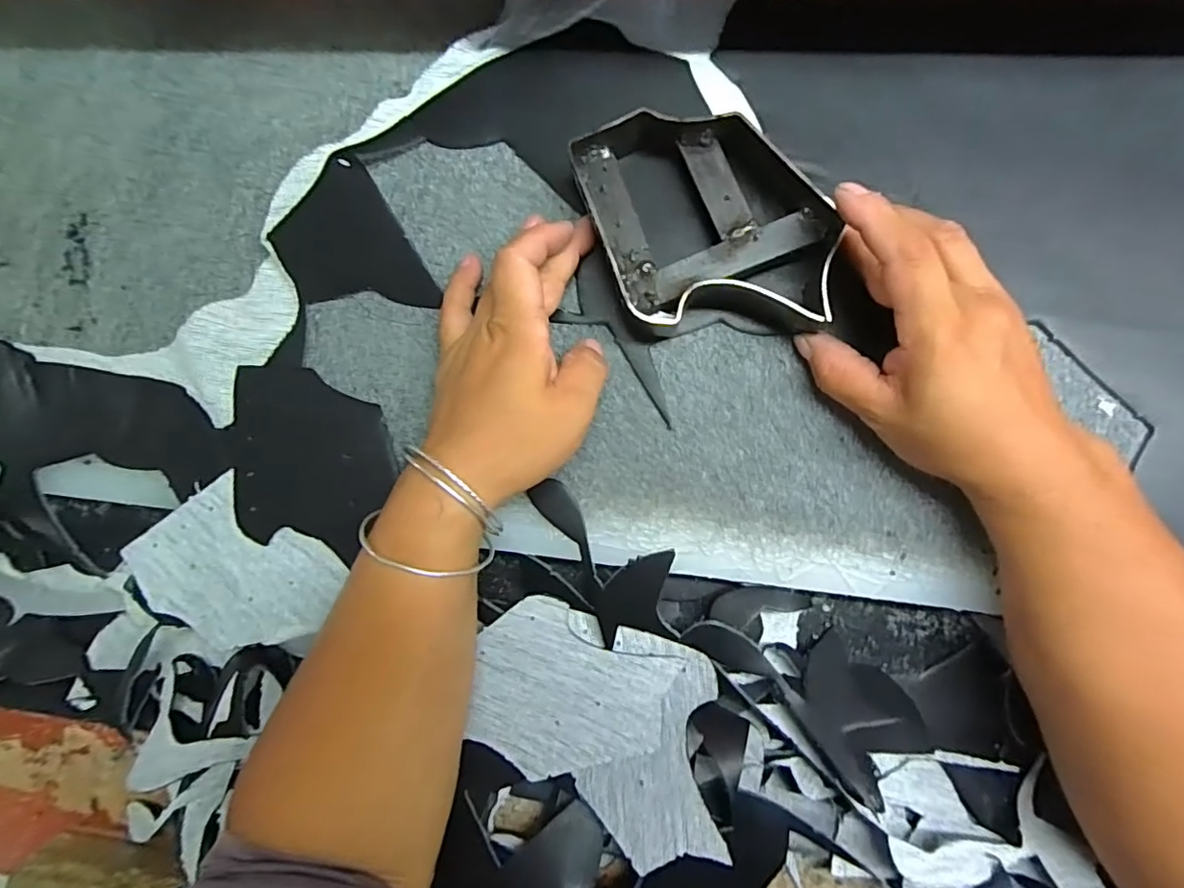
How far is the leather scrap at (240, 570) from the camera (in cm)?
31.7
